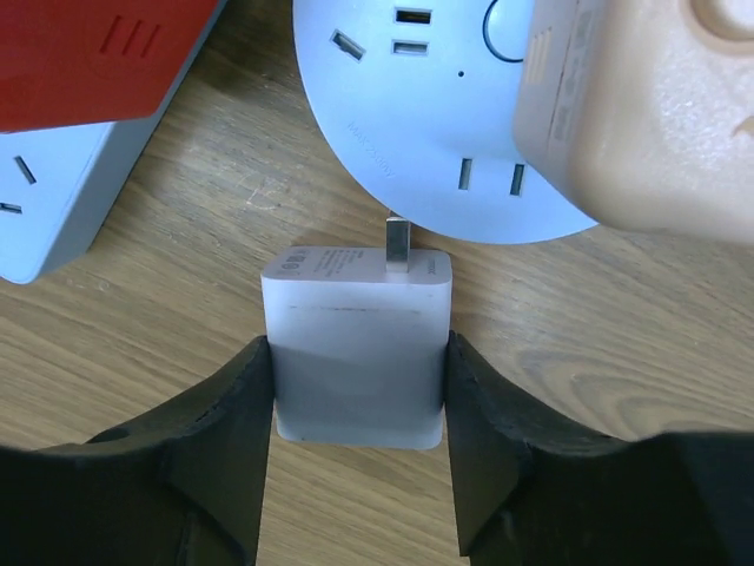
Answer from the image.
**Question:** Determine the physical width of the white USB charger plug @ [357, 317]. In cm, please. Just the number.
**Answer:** 5.2

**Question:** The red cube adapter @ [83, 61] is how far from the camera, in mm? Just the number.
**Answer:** 79

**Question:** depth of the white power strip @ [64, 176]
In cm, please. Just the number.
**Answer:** 12.5

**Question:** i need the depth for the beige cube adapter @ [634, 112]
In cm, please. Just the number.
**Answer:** 5.1

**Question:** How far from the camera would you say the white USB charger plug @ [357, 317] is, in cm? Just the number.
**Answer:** 12.8

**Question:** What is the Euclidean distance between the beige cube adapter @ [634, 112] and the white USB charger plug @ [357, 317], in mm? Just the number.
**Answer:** 88

